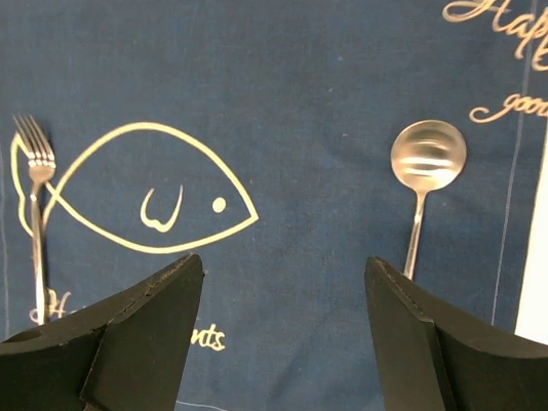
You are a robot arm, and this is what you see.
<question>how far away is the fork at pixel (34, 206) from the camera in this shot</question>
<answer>0.370 m</answer>
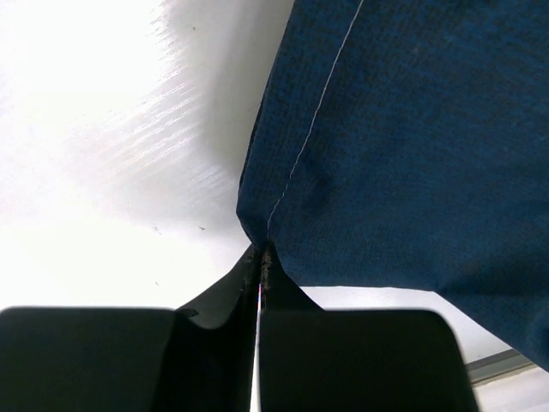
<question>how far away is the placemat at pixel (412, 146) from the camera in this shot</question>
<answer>0.141 m</answer>
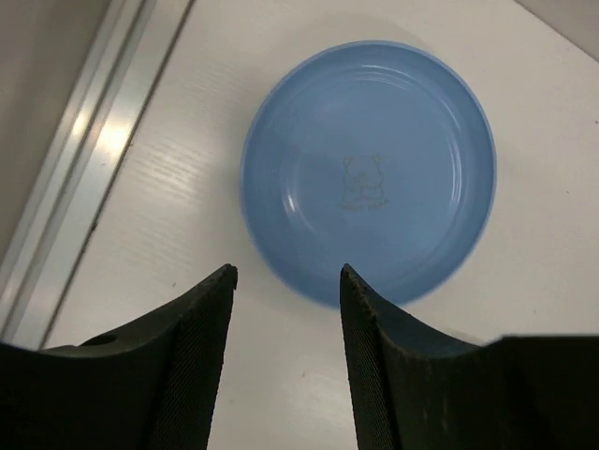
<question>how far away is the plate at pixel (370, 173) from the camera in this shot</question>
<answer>0.291 m</answer>
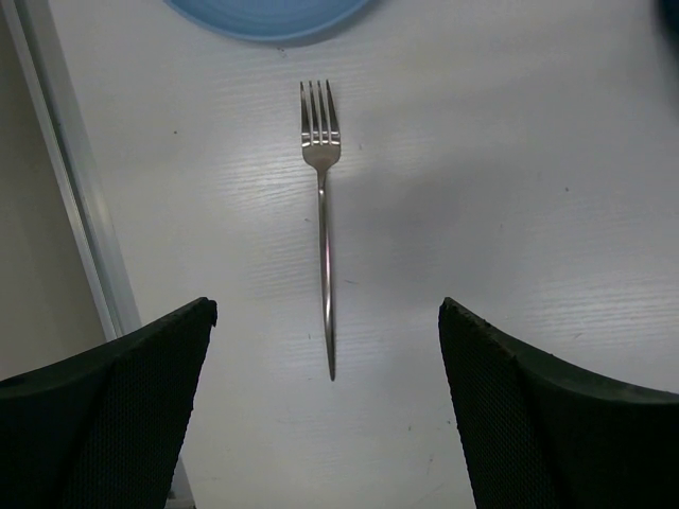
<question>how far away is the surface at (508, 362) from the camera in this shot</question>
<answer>0.089 m</answer>
